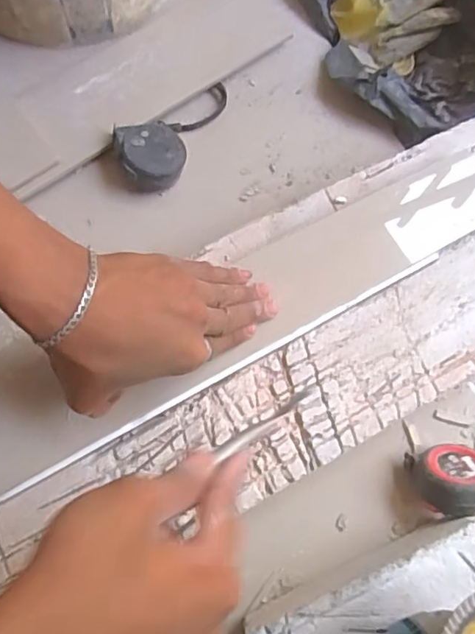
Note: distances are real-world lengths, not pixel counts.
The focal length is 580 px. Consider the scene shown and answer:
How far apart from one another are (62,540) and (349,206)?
35.6 centimetres

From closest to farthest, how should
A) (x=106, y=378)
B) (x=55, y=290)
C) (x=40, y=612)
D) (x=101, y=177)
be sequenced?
(x=40, y=612)
(x=55, y=290)
(x=106, y=378)
(x=101, y=177)

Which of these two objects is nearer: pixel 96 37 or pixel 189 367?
pixel 189 367

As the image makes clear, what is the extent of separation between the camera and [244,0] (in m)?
0.625

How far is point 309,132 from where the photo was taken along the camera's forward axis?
1.981ft

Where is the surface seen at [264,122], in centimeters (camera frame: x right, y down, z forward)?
(2.8, -20.8, 60.4)

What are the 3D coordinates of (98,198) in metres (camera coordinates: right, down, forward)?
(-0.139, -0.120, 0.571)

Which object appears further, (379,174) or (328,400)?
(379,174)

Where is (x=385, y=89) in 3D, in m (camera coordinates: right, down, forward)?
(0.153, -0.237, 0.587)

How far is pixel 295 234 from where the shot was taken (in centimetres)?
48.9

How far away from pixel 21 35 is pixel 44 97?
81mm

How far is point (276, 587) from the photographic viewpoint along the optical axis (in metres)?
0.488

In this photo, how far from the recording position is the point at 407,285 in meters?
0.486

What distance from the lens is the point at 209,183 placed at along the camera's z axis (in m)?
0.579

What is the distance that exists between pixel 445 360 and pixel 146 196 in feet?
1.054

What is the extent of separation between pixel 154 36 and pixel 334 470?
1.545ft

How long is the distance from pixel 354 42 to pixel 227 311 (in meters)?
0.426

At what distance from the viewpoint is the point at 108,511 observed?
0.859 feet

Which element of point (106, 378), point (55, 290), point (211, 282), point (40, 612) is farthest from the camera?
point (211, 282)

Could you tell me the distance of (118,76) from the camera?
0.584 metres

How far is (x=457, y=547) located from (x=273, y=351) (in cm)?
19.9

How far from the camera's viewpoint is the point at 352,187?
50.9 cm

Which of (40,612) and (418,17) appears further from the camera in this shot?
(418,17)
